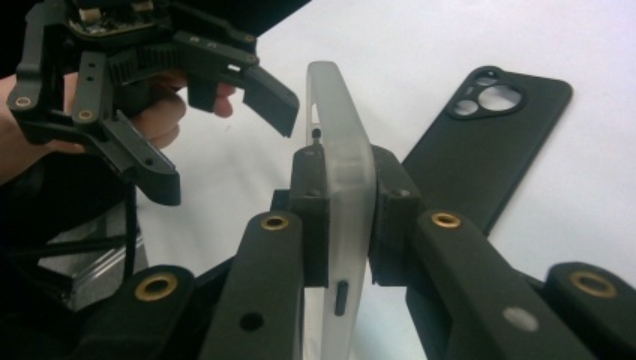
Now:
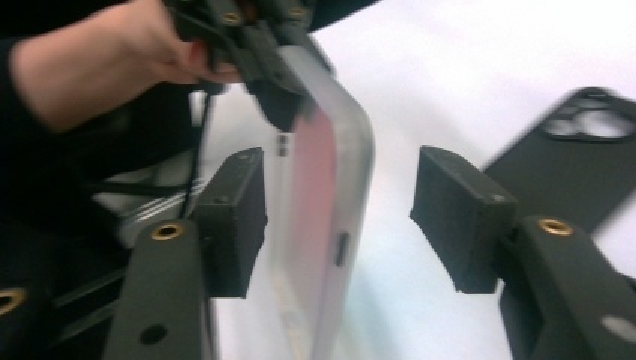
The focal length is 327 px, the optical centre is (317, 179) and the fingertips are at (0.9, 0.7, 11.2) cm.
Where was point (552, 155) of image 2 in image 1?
[461, 134]
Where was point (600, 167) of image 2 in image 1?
[502, 137]
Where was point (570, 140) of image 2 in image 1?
[474, 118]
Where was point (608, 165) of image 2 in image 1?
[507, 135]
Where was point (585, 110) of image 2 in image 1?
[482, 88]
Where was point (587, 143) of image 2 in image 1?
[487, 118]
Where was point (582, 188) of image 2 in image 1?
[490, 159]
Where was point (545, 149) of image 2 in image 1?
[454, 130]
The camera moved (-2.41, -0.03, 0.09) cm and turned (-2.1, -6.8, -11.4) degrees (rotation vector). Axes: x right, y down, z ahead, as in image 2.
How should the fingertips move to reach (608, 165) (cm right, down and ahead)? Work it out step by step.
Same point in image 1: (507, 135)
Lens distortion: small
Without the rotation = (507, 135) rotated by (2.1, 6.8, 11.4) degrees = (571, 165)
Parallax in x = 571 − 608 = -37 px
Pixels from centre = 571 − 317 = 254 px
Depth = (focal length × move right − pixels from centre × move ahead) / parallax = (327 × (-2.41) − 254 × 0.09) / (-37) = (-788.07 − 22.86) / (-37) = -810.93 / (-37) = 21.9 cm
Right of the camera ≈ 19.7 cm
Down from the camera ≈ -0.9 cm
From the fingertips = (right, down, depth) − fingertips = (19.7, -0.9, 21.9) − (0.9, 0.7, 11.2) = (18.8, -1.6, 10.7) cm
Between the fingers? no
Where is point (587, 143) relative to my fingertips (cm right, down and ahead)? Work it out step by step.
Same point in image 1: (487, 118)
Lens distortion: small
Without the rotation = (487, 118) rotated by (2.1, 6.8, 11.4) degrees = (552, 142)
Parallax in x = 552 − 587 = -35 px
Pixels from centre = 552 − 317 = 235 px
Depth = (focal length × move right − pixels from centre × move ahead) / parallax = (327 × (-2.41) − 235 × 0.09) / (-35) = (-788.07 − 21.15) / (-35) = -809.22 / (-35) = 23.1 cm
Right of the camera ≈ 19.3 cm
Down from the camera ≈ -2.6 cm
From the fingertips = (right, down, depth) − fingertips = (19.3, -2.6, 23.1) − (0.9, 0.7, 11.2) = (18.4, -3.3, 11.9) cm
Between the fingers? no
